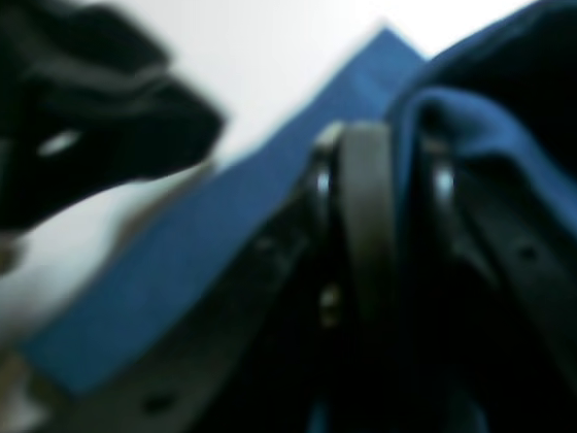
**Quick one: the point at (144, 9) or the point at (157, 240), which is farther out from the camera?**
The point at (144, 9).

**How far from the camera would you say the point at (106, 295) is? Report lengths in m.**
0.209 metres.

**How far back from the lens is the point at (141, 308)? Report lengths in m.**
0.206 metres.

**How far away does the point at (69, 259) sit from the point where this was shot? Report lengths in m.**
0.226 metres.

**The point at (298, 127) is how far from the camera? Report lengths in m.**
0.214 metres.

